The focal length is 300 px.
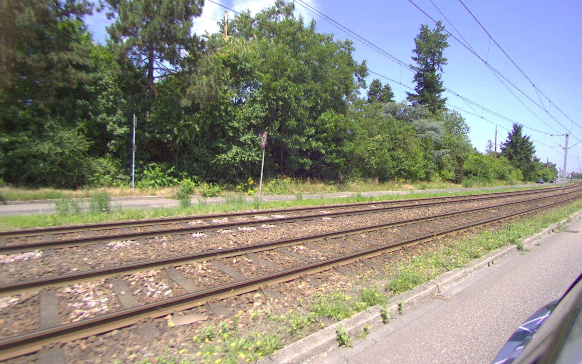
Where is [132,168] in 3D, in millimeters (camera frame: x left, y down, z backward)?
(7948, -480, -15472)

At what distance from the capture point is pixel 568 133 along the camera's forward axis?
3926cm

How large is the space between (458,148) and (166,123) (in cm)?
4158

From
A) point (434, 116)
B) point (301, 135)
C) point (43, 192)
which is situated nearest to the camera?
point (43, 192)

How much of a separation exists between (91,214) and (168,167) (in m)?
10.2

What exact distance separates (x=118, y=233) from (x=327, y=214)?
6.02m

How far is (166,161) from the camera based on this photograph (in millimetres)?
18824

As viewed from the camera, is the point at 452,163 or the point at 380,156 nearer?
the point at 380,156

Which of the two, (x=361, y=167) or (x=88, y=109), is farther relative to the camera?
(x=361, y=167)

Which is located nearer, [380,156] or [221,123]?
[221,123]

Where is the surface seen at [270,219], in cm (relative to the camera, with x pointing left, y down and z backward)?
(51, 122, -943)

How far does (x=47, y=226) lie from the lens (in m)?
7.18

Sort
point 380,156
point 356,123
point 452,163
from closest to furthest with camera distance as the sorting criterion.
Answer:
point 356,123
point 380,156
point 452,163

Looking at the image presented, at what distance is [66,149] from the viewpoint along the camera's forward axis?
13082 mm

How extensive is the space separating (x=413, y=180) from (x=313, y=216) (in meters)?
27.7

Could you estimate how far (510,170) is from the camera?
60.8 metres

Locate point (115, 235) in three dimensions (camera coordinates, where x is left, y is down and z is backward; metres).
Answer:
(3.83, 1.22, -6.71)

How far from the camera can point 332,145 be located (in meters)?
23.5

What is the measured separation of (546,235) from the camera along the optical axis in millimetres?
8347

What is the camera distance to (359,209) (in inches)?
437

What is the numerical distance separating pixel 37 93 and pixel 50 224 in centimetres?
954

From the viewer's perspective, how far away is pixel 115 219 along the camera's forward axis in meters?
8.23

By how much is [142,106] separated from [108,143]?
2772mm
